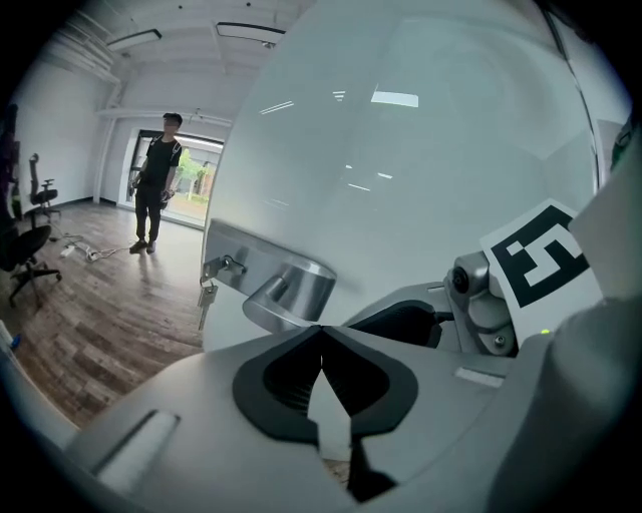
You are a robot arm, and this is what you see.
So is the point at (210,182) further from the camera than 1m, would you say? yes
Which lies at a shorter distance from the camera: the point at (200,229) or the point at (197,254)? The point at (197,254) is closer to the camera.
Of the point at (200,205) and the point at (262,318), which has the smaller depth? I'd say the point at (262,318).
Measure the straight-line distance from the point at (200,189) to the point at (200,205). I get 0.35m.
how far is it the point at (200,229) to the point at (210,182) ~1.04m
